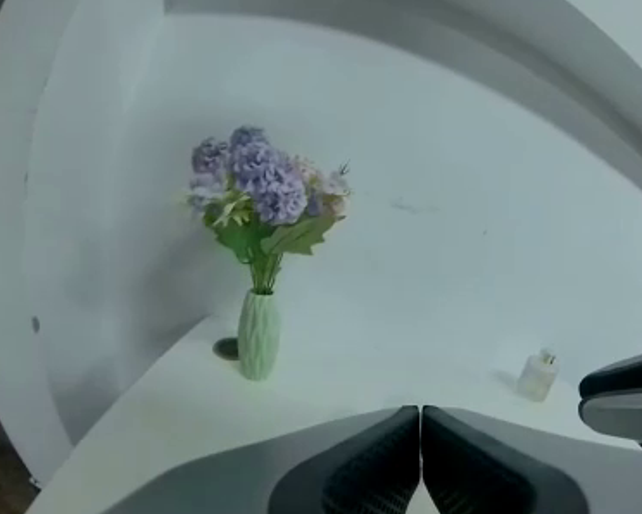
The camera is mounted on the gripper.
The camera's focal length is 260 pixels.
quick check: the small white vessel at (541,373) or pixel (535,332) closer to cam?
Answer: the small white vessel at (541,373)
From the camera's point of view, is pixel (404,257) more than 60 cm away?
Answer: no
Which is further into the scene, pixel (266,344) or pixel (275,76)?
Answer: pixel (275,76)
